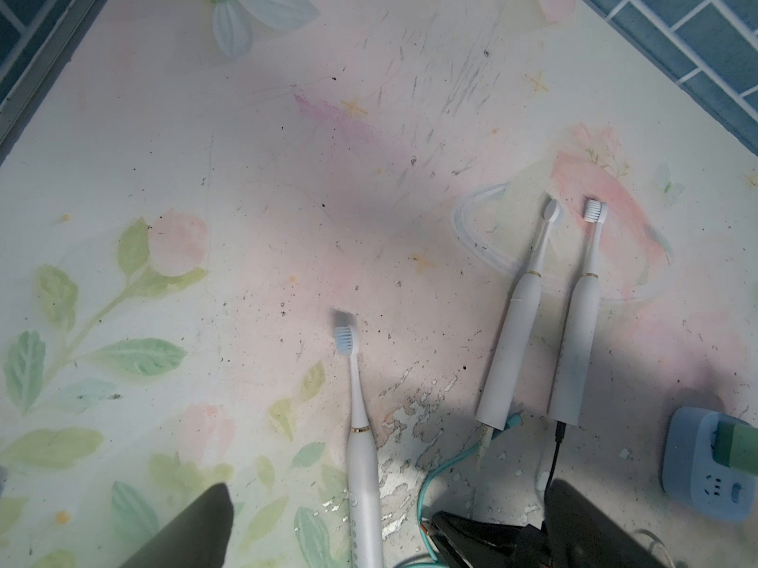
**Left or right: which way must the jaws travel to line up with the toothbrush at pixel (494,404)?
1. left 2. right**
2.

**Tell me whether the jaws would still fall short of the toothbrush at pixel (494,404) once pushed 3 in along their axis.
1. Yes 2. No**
1.

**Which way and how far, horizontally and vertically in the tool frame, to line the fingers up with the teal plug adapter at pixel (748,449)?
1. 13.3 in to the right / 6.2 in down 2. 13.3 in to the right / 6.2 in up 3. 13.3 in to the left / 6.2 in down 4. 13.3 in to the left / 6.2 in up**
1.

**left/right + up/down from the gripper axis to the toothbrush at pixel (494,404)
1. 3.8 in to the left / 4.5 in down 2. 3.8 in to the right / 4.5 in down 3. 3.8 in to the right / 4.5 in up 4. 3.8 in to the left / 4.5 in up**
2.

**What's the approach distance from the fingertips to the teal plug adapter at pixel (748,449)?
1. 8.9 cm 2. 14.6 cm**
2.

